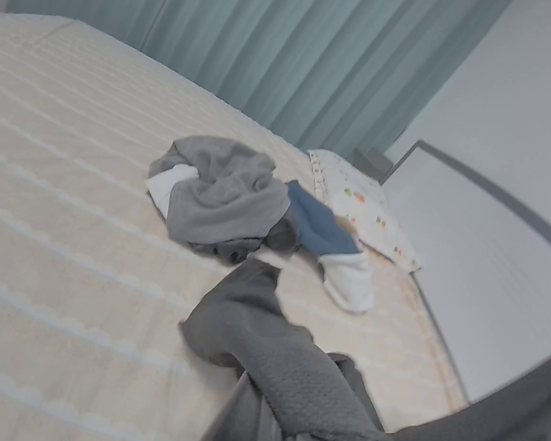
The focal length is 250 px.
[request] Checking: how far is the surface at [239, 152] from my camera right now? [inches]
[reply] 17.5 inches.
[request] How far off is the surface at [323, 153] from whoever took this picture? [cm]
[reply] 118.5 centimeters.
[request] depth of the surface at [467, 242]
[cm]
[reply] 66.4 centimeters.
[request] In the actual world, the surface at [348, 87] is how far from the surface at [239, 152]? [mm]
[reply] 1284 millimeters.
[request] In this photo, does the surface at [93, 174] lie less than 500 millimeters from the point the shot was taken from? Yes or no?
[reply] Yes.
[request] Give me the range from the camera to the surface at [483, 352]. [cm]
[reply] 44.7 centimeters.
